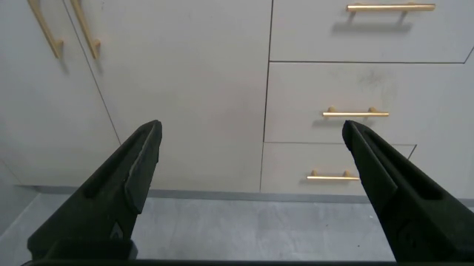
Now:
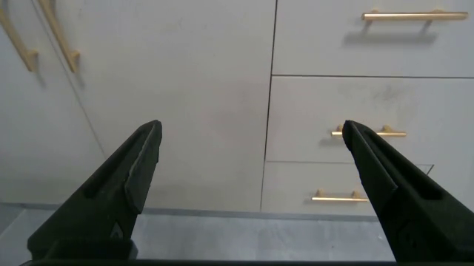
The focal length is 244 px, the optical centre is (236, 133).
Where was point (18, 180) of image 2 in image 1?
[37, 163]
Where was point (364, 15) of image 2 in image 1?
[347, 6]
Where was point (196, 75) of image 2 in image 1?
[203, 62]
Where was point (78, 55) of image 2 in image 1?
[99, 44]
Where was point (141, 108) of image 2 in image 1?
[152, 92]
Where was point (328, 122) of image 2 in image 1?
[320, 104]
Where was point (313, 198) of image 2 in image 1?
[308, 177]
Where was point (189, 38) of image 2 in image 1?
[197, 28]
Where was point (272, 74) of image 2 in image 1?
[270, 61]
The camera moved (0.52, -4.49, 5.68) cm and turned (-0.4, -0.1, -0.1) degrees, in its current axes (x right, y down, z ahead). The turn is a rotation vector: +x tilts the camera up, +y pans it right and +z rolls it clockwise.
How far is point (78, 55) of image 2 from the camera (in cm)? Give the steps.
Same point in image 1: (99, 44)
Lens distortion: small
Without the rotation = (99, 44) rotated by (0.4, 0.1, 0.1) degrees = (99, 42)
Parallax in x = 99 - 78 = 21 px
Pixels from centre = 99 - 236 = -137 px
Depth = (focal length * move right - pixels from centre * move ahead) / parallax = (244 * 0.52 - (-137) * 5.68) / 21 = (126.88 - (-778.16)) / 21 = 905.04 / 21 = 43.1 cm
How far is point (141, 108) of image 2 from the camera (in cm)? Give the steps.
Same point in image 1: (152, 92)
Lens distortion: small
Without the rotation = (152, 92) rotated by (0.4, 0.1, 0.1) degrees = (152, 90)
Parallax in y = 90 - 108 = -18 px
Pixels from centre = 90 - 133 = -43 px
Depth = (focal length * move down - pixels from centre * move ahead) / parallax = (244 * (-4.49) - (-43) * 5.68) / (-18) = (-1095.56 - (-244.24)) / (-18) = -851.32 / (-18) = 47.3 cm
